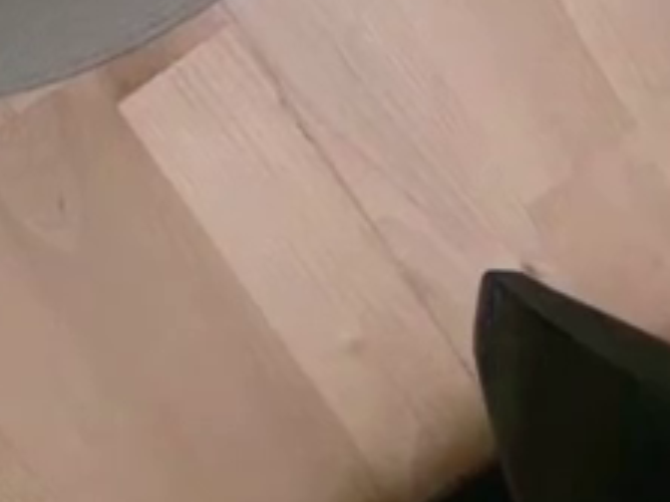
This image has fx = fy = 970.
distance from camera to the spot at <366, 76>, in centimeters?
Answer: Approx. 32.5 centimeters.
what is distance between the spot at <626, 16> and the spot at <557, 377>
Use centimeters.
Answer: Approx. 27.9 centimeters.
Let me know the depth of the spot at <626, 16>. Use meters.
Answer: Approx. 0.347 meters.
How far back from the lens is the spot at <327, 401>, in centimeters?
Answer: Approx. 34.5 centimeters.
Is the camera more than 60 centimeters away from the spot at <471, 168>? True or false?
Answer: False.
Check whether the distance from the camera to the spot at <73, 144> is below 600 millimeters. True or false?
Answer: True.
